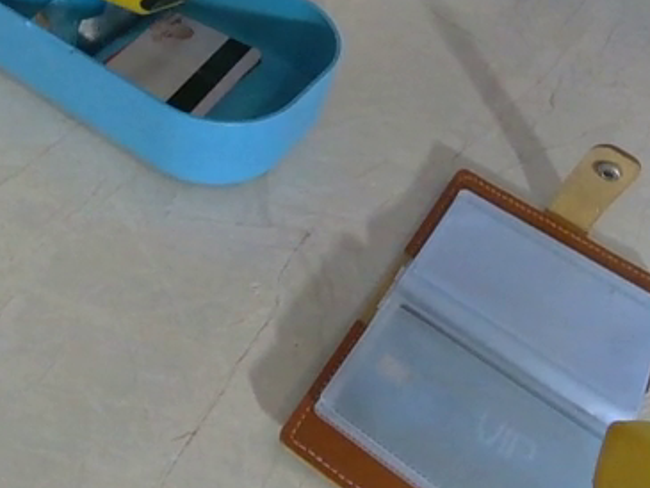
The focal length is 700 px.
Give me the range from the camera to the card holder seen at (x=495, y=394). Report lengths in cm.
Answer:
Roughly 25.5 cm from the viewpoint.
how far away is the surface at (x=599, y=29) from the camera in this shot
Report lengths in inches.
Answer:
17.3 in or so.
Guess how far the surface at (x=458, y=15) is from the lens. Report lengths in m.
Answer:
0.415 m from the camera.
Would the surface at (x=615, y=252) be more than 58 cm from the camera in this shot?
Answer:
no
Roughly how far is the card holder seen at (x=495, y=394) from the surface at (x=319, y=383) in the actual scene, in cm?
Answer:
The distance is about 6.2 cm.
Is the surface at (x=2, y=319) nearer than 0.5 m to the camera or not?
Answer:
yes
